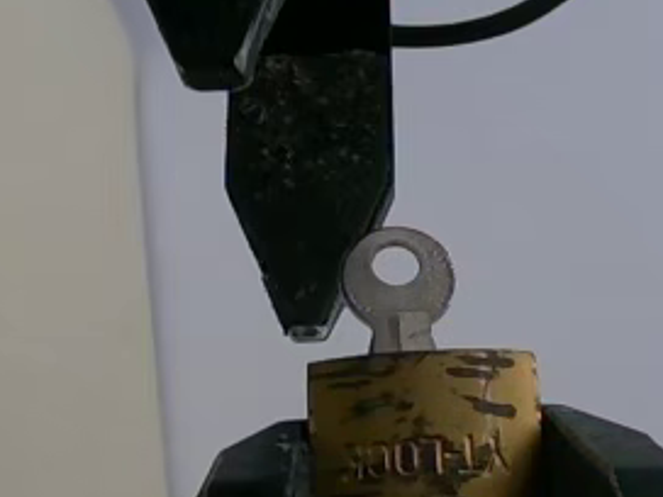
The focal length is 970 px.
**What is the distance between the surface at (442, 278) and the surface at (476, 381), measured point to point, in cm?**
1.7 cm

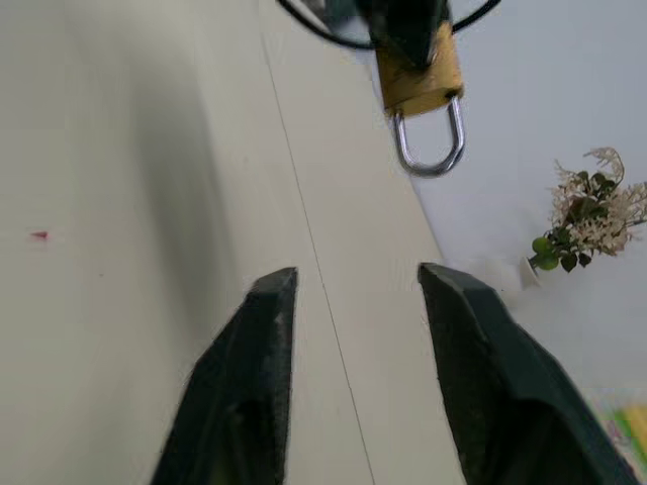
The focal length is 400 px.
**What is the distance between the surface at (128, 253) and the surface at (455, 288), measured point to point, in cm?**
19.4 cm

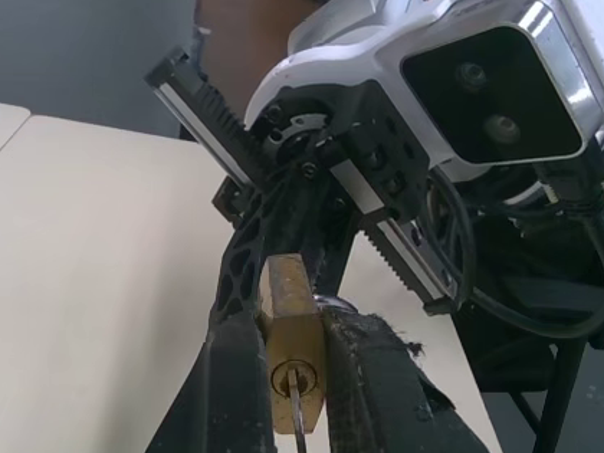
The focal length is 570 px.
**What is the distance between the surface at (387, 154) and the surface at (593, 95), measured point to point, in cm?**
5.0 cm

